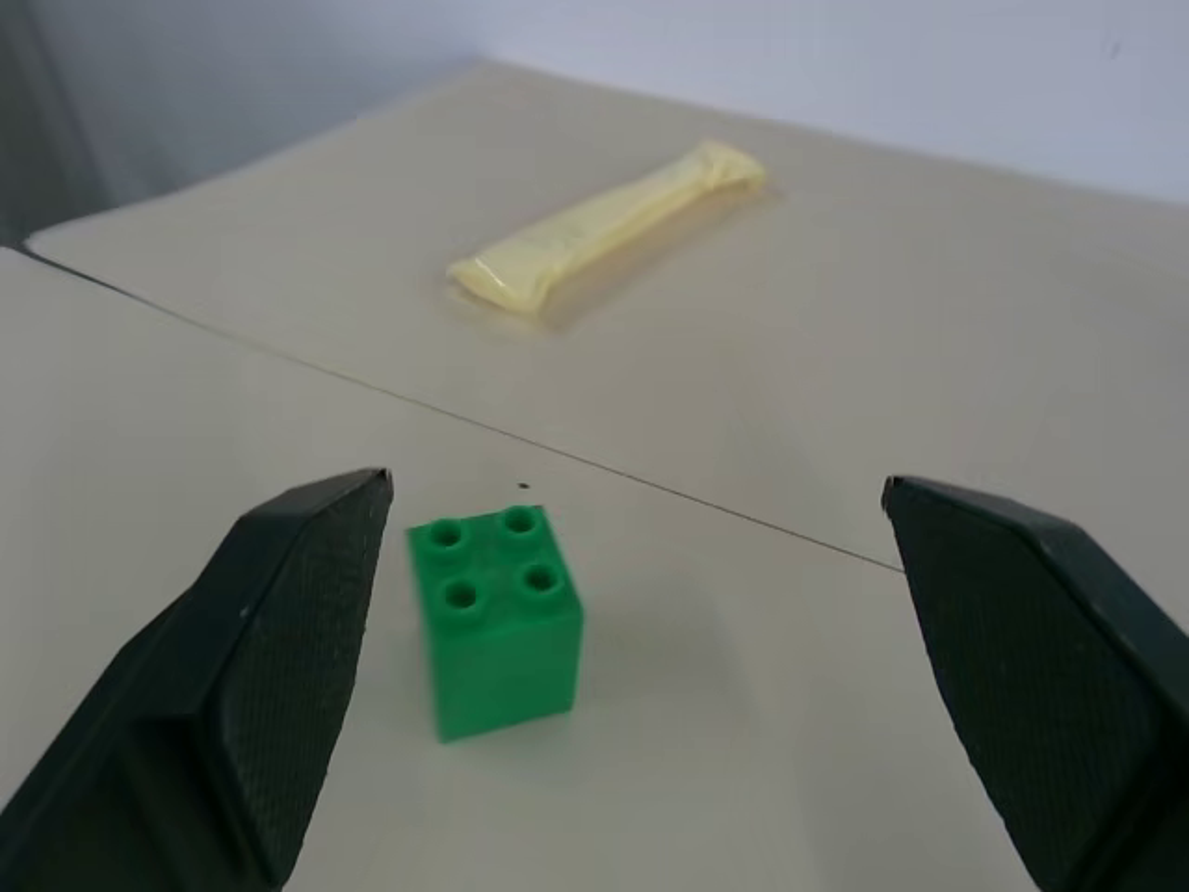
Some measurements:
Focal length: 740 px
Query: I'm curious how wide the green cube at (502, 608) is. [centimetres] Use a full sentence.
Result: The true width of the green cube at (502, 608) is 3.0 centimetres.
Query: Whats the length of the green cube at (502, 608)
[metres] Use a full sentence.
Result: In real life, the green cube at (502, 608) is about 0.046 metres long.
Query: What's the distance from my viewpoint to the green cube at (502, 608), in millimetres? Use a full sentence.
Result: The green cube at (502, 608) sits 144 millimetres from the camera.
